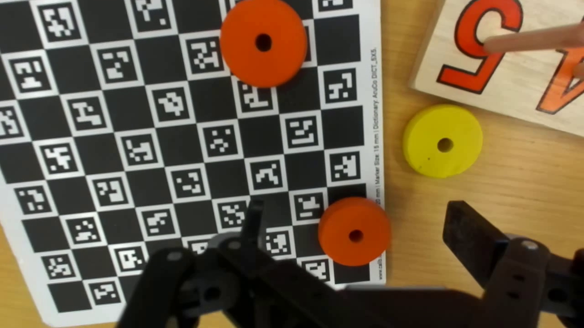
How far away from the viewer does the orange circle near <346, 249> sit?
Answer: Approximately 6.8 inches
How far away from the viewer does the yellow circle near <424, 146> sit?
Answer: Approximately 6.4 inches
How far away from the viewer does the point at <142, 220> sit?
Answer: Approximately 6.9 inches
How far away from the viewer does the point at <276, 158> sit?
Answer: Approximately 6.6 inches
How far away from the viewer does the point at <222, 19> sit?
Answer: Approximately 5.8 inches
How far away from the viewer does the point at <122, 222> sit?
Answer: Approximately 6.9 inches
